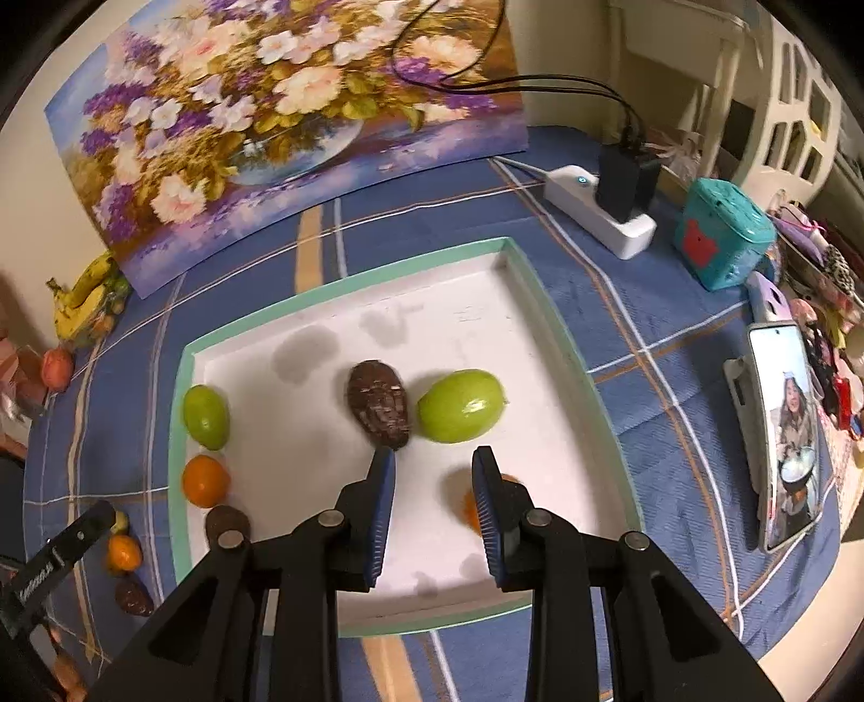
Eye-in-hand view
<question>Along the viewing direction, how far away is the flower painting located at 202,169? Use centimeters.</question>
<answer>Roughly 26.6 centimeters</answer>
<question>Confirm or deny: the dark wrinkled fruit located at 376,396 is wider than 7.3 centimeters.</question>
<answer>No</answer>
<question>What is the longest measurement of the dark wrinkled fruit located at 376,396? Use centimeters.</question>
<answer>Roughly 5.5 centimeters</answer>
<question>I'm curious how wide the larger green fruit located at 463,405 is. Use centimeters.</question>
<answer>Roughly 4.8 centimeters</answer>
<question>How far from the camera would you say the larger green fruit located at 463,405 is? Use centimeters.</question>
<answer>Roughly 17.3 centimeters</answer>
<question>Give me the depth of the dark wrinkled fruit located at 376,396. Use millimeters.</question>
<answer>Roughly 188 millimeters</answer>
